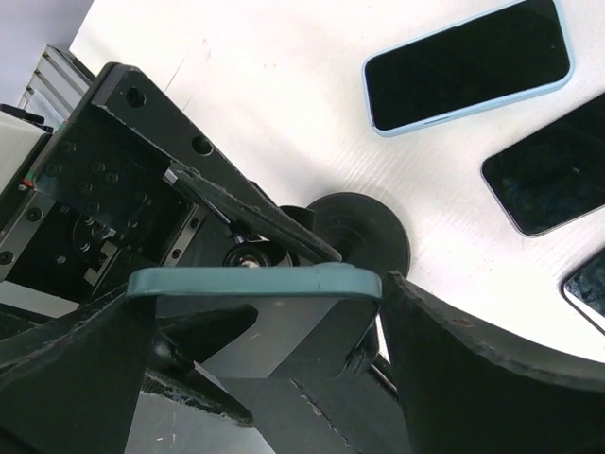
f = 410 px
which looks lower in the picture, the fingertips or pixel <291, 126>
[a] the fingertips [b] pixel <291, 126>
a
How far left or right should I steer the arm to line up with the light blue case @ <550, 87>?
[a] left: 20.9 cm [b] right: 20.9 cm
b
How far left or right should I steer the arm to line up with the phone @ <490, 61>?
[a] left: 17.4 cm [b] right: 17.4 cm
b
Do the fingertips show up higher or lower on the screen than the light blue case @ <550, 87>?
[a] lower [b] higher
a
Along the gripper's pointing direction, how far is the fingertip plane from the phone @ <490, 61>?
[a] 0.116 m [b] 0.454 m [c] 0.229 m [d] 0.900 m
c
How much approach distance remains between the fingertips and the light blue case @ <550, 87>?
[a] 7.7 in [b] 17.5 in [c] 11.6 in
a
